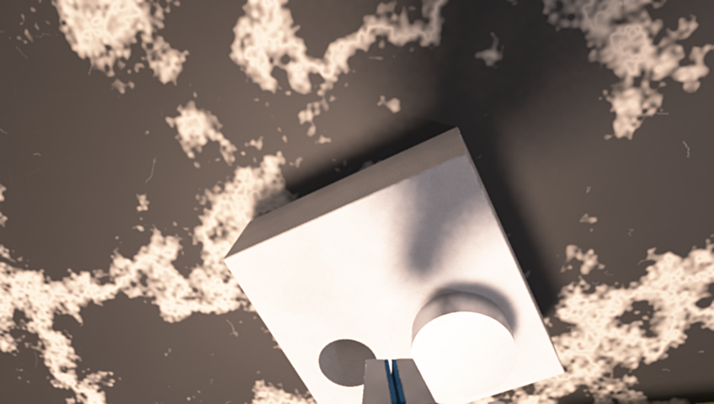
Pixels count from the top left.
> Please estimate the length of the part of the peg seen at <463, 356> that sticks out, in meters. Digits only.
0.014
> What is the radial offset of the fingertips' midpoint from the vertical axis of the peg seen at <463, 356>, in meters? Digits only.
0.029
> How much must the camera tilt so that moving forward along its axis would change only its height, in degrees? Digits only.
23
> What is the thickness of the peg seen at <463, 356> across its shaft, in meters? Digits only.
0.040
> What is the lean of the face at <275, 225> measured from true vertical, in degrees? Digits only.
0
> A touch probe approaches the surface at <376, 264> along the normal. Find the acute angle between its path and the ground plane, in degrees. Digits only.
90
